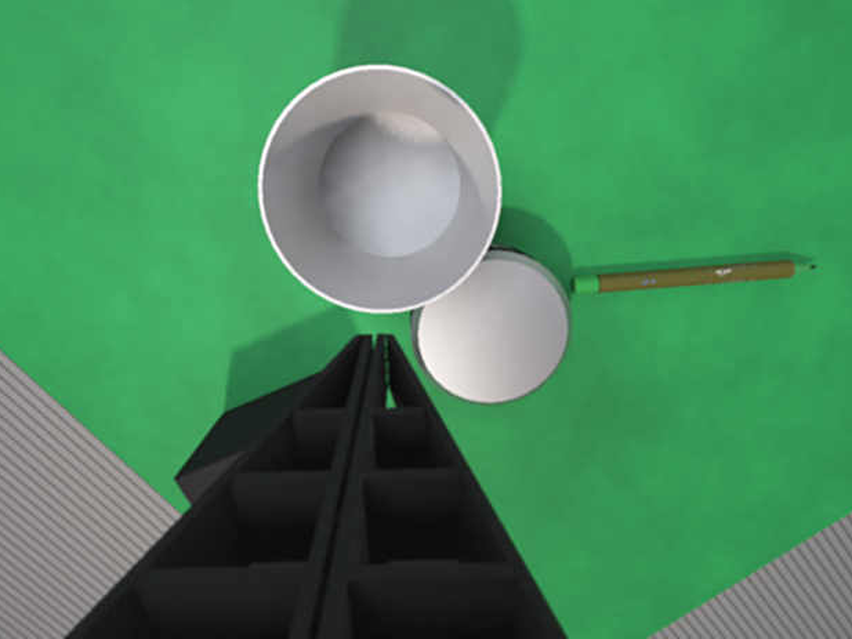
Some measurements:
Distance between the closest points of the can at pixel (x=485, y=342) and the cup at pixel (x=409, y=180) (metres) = 0.007
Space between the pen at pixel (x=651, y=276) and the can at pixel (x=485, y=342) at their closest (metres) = 0.009
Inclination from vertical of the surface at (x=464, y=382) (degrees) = 90
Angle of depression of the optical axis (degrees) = 73
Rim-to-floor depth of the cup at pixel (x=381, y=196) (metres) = 0.099
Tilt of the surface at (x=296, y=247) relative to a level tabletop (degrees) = 88
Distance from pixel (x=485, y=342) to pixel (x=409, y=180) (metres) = 0.095
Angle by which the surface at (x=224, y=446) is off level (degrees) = 90
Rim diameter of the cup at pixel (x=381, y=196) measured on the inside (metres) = 0.082
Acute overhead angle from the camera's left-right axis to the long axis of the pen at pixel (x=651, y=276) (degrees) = 4
